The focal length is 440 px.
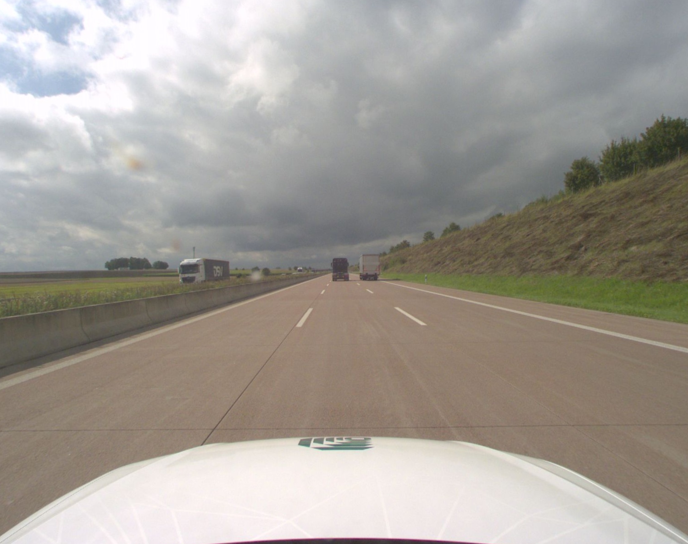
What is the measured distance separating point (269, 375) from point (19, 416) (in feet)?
9.94

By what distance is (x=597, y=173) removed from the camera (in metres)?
53.5

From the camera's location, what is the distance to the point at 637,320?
41.3 ft

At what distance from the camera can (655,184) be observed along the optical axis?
1325 inches

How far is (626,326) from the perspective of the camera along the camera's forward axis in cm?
1150

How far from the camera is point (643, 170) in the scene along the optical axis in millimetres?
39414

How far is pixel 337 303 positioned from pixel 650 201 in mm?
23834

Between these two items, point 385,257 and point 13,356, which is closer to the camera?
point 13,356

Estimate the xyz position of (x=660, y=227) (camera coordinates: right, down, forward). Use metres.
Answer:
(17.65, -2.48, 25.53)

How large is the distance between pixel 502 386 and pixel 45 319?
861 centimetres

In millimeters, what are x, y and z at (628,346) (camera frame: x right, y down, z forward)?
(5317, 1383, 8569)

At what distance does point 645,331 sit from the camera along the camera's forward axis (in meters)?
10.6

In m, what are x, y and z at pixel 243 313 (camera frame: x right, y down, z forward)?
(-3.72, 1.52, 16.27)

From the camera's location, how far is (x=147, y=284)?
16.3 metres

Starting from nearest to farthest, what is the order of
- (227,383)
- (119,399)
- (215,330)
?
(119,399)
(227,383)
(215,330)

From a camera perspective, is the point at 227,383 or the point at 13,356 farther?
the point at 13,356

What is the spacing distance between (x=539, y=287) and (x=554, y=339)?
68.1 feet

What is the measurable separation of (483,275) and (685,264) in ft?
77.3

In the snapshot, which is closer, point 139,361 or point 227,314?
point 139,361

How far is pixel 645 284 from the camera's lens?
20273mm

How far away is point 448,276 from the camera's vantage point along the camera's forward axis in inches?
2166

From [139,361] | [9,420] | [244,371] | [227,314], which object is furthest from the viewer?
[227,314]

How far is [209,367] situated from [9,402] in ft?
8.66
